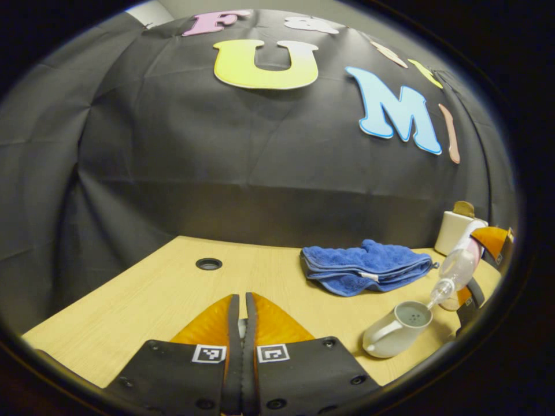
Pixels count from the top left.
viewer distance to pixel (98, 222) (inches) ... 14.5
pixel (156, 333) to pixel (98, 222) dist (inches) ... 19.3
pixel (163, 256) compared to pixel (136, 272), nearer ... pixel (136, 272)
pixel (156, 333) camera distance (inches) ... 5.3
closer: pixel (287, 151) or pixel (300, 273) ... pixel (300, 273)
